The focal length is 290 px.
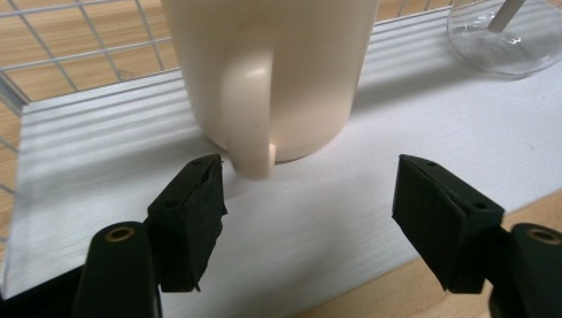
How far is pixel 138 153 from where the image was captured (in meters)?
0.146

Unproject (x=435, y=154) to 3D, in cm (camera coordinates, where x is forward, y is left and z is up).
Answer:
(15.1, -8.0, 0.2)

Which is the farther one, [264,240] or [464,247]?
[264,240]

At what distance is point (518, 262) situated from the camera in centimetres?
5.9

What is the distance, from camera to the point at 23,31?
0.726ft

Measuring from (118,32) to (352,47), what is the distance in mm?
203

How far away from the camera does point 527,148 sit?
0.156 m

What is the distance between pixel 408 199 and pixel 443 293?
6.7 cm

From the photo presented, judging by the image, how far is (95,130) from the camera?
15.3 cm

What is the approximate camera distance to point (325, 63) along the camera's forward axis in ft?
0.325

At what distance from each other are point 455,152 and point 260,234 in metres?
0.110

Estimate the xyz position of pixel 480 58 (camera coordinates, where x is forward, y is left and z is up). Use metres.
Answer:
(0.182, -0.126, 0.063)

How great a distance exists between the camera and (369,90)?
0.572ft

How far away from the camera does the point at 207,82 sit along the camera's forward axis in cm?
10.8

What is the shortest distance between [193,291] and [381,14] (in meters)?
0.249

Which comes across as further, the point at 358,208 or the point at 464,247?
the point at 358,208

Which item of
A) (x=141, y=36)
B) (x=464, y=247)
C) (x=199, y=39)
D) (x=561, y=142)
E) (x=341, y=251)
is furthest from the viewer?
(x=141, y=36)
